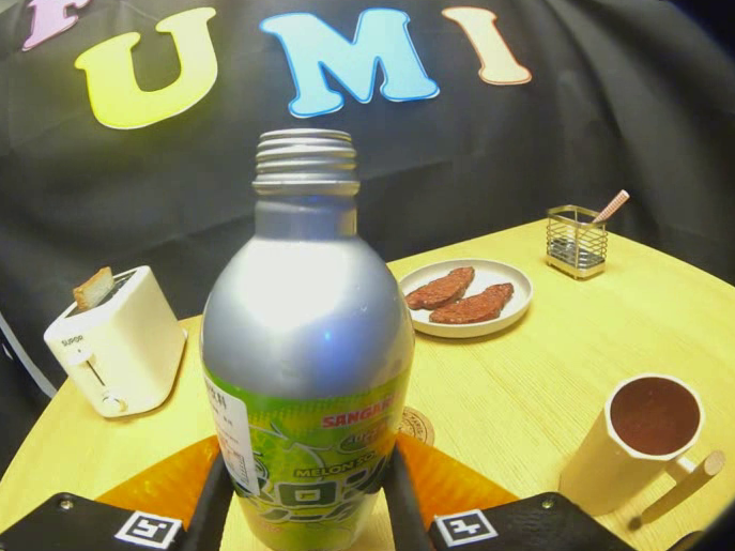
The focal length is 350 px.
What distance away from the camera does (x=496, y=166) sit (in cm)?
78.4

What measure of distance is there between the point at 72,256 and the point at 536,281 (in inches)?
35.20

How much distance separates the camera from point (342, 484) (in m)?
0.093

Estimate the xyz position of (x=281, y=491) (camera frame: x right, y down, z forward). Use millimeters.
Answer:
(-24, 79, 89)

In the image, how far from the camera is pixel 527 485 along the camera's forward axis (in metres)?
0.210

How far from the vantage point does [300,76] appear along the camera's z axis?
23.13 inches

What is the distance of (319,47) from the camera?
577 millimetres

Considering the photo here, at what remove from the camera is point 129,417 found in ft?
1.133

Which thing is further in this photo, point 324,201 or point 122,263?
point 122,263

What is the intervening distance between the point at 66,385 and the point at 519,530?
693 millimetres

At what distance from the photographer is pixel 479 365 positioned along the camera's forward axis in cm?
37.2

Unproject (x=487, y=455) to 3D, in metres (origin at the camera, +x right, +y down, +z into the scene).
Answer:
(0.110, 0.171, 0.252)

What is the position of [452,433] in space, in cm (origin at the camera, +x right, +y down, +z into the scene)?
(8.3, 16.2, 28.5)

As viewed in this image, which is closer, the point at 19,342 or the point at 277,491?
the point at 277,491

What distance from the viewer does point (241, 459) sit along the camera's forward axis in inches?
3.51

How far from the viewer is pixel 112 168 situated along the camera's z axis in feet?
1.715

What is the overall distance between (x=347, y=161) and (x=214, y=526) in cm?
13.0

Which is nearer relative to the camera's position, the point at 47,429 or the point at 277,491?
the point at 277,491

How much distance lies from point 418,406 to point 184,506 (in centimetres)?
28.9

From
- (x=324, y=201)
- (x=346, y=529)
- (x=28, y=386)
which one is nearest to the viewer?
(x=324, y=201)

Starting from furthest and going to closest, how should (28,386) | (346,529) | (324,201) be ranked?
(28,386)
(346,529)
(324,201)

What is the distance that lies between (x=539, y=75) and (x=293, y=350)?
3.471 feet

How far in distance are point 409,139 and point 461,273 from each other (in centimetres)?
35.7
